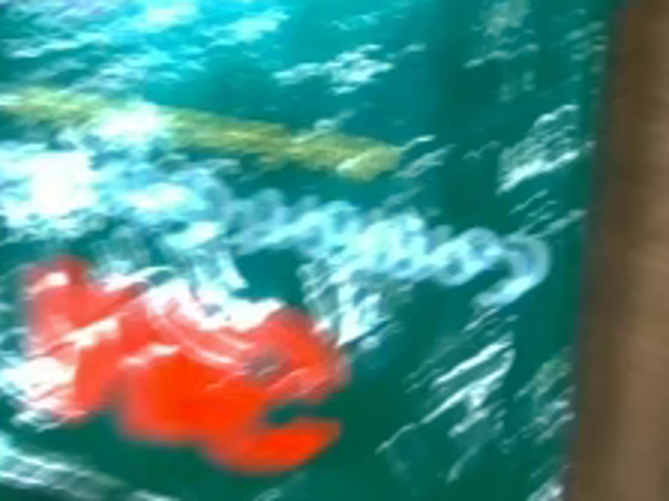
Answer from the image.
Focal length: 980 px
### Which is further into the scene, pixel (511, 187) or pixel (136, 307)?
pixel (136, 307)

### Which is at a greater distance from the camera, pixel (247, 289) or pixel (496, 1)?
pixel (247, 289)

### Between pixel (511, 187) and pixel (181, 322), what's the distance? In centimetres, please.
6.0

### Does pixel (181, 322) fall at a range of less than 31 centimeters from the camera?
yes

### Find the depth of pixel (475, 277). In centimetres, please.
14.5

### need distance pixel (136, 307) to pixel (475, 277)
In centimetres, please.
5.8

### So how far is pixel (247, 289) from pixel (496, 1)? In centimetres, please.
5.9

